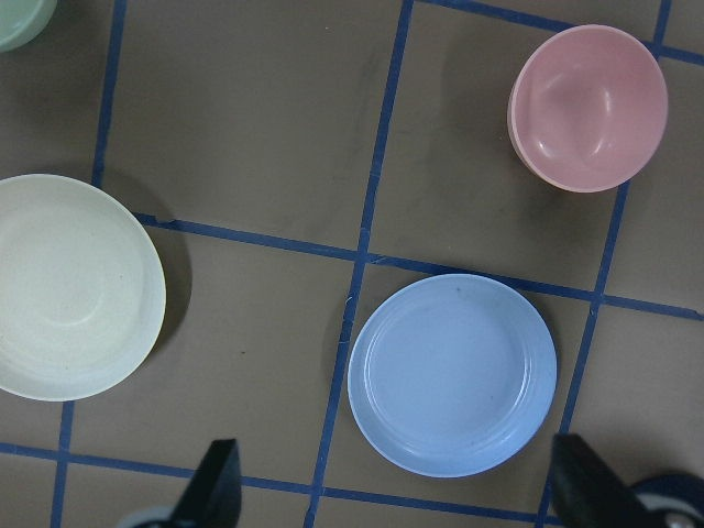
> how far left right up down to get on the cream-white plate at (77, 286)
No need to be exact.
Left 27 centimetres / up 0 centimetres
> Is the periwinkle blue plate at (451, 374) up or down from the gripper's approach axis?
Down
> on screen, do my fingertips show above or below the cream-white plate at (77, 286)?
Below
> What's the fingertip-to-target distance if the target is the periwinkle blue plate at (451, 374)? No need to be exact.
Around 36 centimetres
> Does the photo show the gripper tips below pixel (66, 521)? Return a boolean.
False
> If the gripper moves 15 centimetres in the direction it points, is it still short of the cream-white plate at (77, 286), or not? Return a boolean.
True
